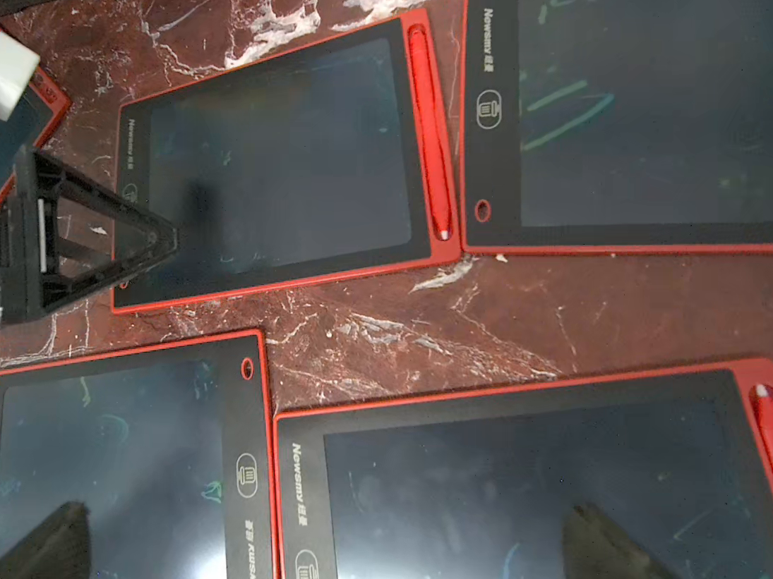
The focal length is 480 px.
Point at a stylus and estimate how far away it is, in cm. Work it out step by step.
Pixel: (421, 65)
Edge pixels: (414, 25), (445, 240)
Span in pixels = √((445 − 414)² + (240 − 25)²) = 217 px
Physical span ≈ 12.2 cm
Depth = focal length × physical span ÷ span in pixels = 480 × 12.2 ÷ 217 = 27.0 cm
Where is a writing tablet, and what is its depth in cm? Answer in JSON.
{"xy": [754, 92], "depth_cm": 21.3}
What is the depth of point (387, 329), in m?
0.251
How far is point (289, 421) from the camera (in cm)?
25.4
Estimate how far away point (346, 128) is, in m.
0.281
